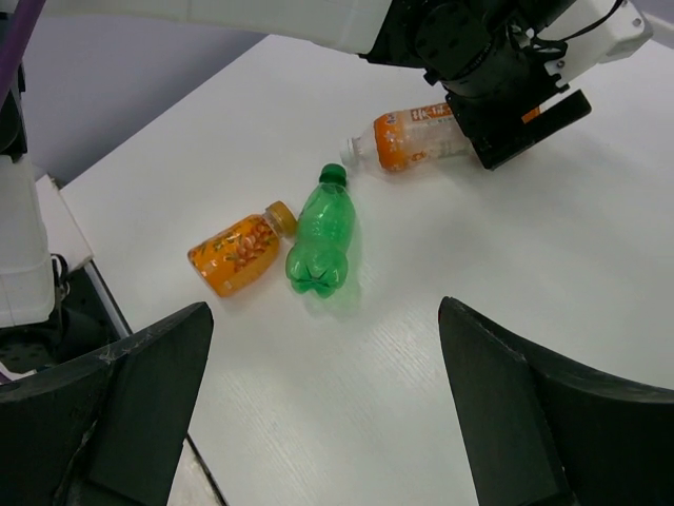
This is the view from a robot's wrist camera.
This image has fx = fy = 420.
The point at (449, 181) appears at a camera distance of 18.7 inches.
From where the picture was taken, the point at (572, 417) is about 2.5 inches away.
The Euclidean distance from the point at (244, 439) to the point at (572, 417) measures 15.4 inches.
